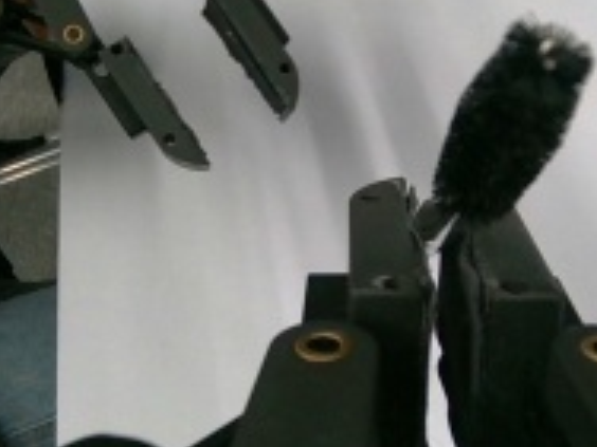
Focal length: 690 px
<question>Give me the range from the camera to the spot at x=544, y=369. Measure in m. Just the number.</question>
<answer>0.074</answer>
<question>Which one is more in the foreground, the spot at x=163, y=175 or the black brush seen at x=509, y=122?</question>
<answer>black brush seen at x=509, y=122</answer>
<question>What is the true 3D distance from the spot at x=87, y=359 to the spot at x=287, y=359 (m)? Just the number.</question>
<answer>0.228</answer>
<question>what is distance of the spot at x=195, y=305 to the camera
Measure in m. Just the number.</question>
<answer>0.276</answer>
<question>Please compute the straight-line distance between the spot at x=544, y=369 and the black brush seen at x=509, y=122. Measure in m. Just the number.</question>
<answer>0.027</answer>
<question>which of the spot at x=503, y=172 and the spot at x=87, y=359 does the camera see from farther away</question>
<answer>spot at x=87, y=359</answer>
